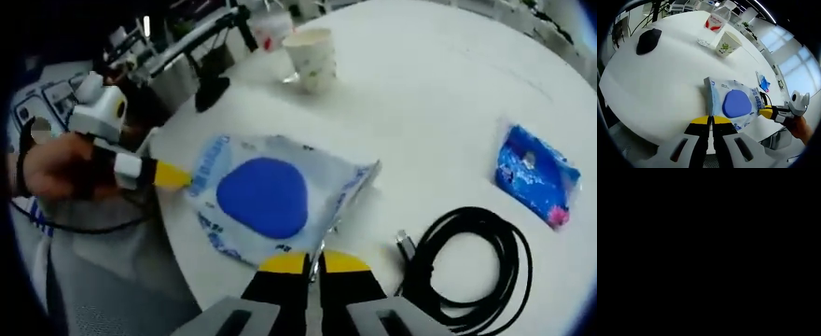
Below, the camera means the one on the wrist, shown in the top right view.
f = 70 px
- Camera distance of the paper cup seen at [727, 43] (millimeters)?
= 198
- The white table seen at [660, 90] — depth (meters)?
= 0.111
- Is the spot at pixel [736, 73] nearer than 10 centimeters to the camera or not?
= No
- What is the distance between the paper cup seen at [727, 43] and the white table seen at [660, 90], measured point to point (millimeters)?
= 213
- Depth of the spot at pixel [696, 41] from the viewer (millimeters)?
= 221
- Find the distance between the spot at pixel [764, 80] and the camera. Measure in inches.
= 14.3
